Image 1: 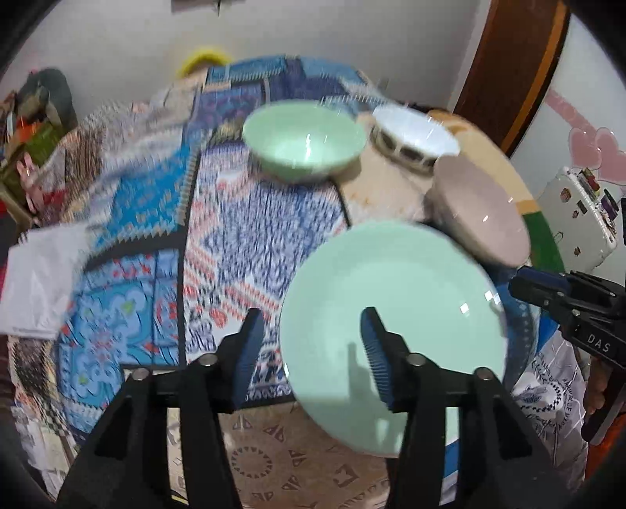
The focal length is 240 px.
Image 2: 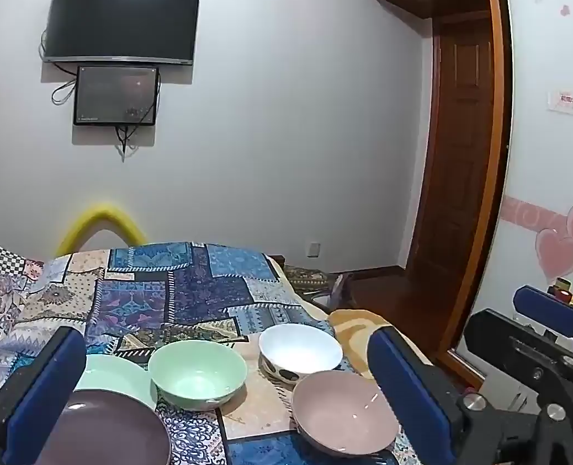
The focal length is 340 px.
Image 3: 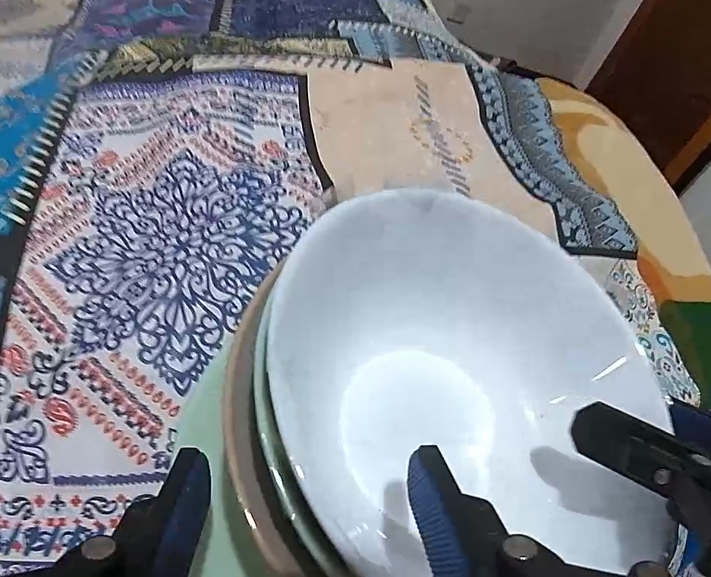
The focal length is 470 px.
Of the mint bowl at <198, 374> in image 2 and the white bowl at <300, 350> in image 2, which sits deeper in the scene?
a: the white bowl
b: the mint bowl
a
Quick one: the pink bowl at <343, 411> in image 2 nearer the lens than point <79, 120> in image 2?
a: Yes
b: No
a
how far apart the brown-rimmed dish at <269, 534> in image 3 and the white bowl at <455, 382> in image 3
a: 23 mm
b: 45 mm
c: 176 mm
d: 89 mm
d
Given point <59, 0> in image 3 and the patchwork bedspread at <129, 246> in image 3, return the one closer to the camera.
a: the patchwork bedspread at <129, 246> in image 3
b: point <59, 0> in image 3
a
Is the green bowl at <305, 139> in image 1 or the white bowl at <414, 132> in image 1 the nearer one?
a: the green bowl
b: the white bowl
a
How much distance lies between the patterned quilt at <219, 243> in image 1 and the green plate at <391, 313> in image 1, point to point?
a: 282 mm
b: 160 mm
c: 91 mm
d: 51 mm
b
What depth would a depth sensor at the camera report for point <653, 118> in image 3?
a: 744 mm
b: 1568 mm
b
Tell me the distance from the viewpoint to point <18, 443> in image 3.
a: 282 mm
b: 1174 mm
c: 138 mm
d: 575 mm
c
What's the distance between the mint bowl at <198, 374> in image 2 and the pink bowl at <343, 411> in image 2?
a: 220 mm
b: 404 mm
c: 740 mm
a
